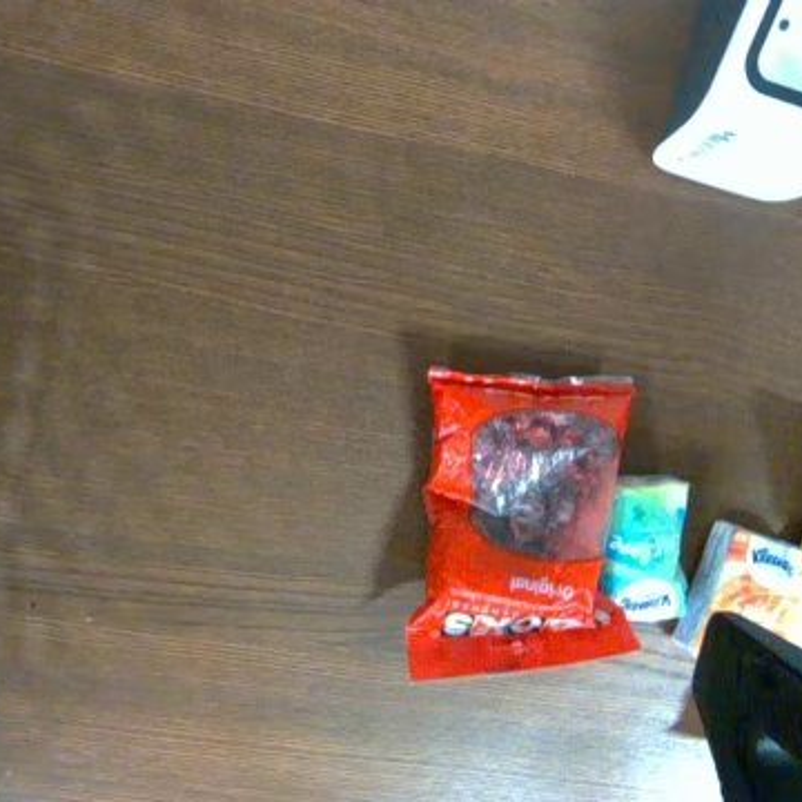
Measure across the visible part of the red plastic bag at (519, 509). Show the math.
Real span ≈ 14.9 cm
Edge pixels: (517, 378), (522, 670)
Apparent span = √((522 - 517)² + (670 - 378)²) = 292 px
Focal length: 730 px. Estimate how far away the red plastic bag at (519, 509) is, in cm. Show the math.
Depth = focal length · real span / apparent span = 730 · 14.9 / 292 = 37.2 cm
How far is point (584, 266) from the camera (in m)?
0.401
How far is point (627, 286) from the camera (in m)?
0.403
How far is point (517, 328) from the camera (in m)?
0.397
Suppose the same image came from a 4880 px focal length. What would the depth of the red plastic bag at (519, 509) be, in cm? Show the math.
Depth = focal length · real span / apparent span = 4880 · 14.9 / 292 = 249.0 cm
